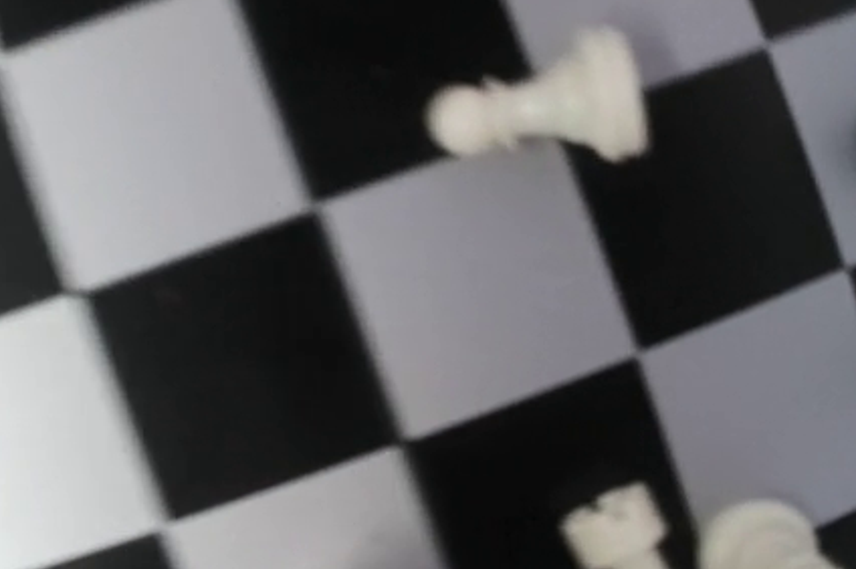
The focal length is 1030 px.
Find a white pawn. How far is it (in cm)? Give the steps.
Position in the image: (588, 101)
Opposite edges: (440, 146), (640, 84)
Apparent span = sqrt((640 - 440)**2 + (146 - 84)**2) = 209 px
Real span ~ 2.5 cm
Distance = focal length * real span / apparent span = 1030 * 2.5 / 209 = 12.3 cm
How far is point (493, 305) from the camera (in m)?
0.13
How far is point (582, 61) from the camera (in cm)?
11.8
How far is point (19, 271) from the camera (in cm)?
12.8
